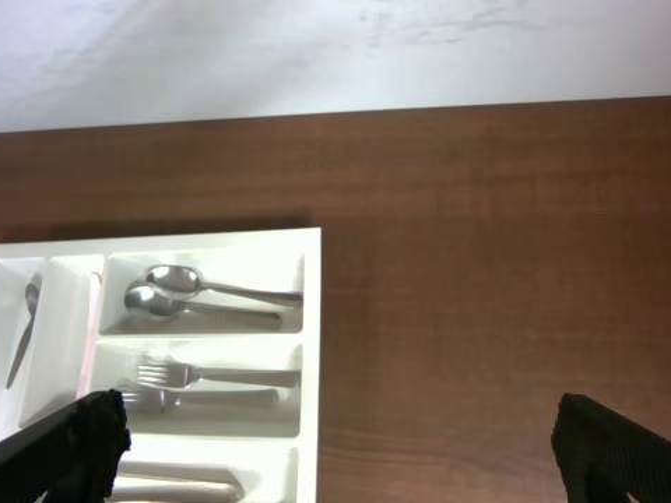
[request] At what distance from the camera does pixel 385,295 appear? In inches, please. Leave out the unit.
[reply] 20.3
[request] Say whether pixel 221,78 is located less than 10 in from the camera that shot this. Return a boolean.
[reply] False
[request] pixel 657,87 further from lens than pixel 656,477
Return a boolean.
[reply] True
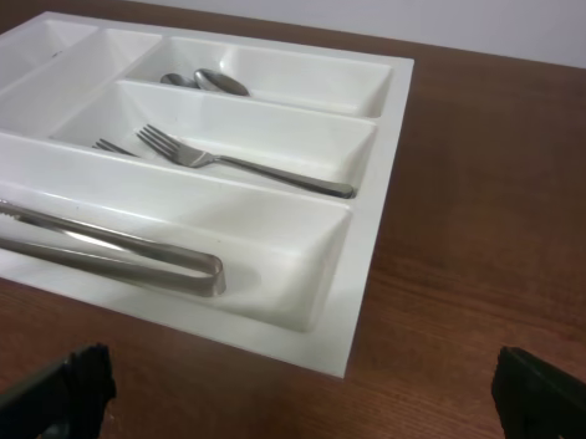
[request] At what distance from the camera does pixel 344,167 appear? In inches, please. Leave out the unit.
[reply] 13.3
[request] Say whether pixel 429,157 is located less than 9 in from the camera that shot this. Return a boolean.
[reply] False
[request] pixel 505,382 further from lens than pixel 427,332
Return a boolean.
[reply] False
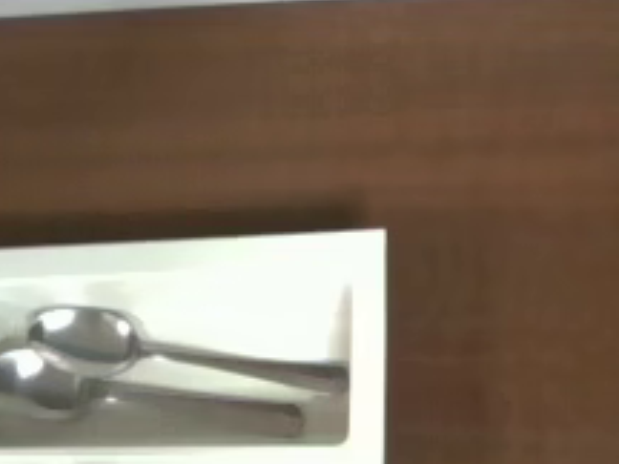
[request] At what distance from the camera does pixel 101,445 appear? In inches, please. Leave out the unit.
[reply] 20.6
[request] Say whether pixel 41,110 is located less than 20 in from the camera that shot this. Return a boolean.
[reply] False
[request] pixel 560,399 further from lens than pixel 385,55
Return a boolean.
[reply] False
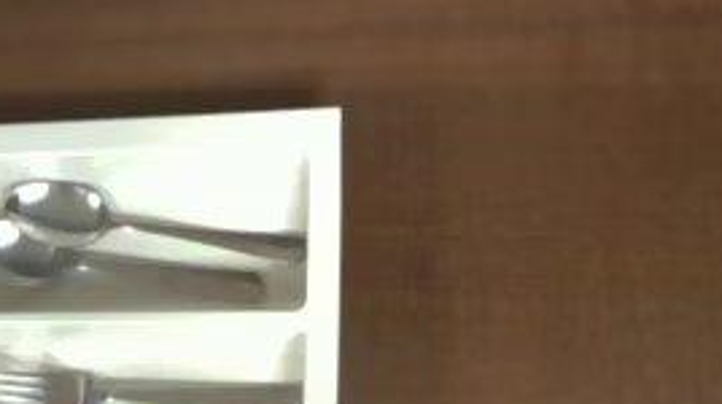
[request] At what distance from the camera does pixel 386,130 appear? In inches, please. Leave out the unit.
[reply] 21.4
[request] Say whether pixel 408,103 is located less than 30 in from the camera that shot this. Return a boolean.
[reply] True
